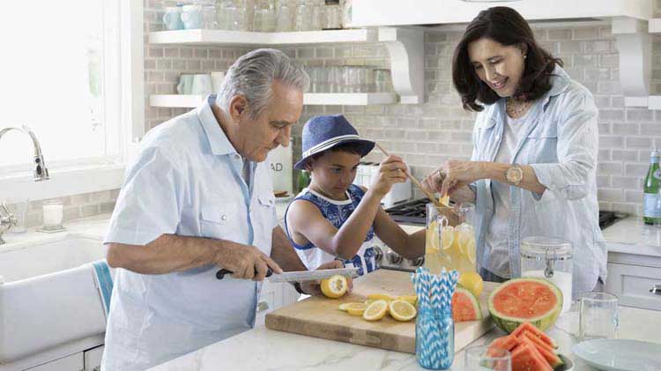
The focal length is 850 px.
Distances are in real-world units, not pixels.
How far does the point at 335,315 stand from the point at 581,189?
1.13 metres

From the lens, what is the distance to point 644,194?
13.4 feet

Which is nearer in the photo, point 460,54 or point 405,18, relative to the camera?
point 460,54

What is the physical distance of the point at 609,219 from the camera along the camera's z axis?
4.12m

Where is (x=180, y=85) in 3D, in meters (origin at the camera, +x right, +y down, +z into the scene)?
(-0.84, -0.56, 4.77)

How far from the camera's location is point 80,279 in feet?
11.1

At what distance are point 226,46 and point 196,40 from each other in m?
0.63

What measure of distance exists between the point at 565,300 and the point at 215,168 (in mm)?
1041

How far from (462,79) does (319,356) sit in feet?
4.82

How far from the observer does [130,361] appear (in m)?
2.40

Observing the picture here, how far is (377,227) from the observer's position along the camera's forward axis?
3.10 meters

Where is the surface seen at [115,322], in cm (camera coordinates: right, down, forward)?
(-61, 39, 242)

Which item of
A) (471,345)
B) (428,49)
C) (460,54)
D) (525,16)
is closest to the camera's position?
(471,345)

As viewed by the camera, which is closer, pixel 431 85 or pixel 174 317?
pixel 174 317

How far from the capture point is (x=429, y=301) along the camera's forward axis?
6.35 ft

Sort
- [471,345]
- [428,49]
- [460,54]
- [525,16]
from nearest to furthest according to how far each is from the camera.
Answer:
1. [471,345]
2. [460,54]
3. [525,16]
4. [428,49]

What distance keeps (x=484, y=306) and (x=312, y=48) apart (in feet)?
10.2

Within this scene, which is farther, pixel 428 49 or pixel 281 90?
pixel 428 49

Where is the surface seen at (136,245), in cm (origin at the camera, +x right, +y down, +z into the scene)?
(-49, 15, 216)

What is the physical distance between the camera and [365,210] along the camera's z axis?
9.09ft

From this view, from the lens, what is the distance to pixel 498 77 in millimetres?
2994

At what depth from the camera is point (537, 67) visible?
2.98 meters

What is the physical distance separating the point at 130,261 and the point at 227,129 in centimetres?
46
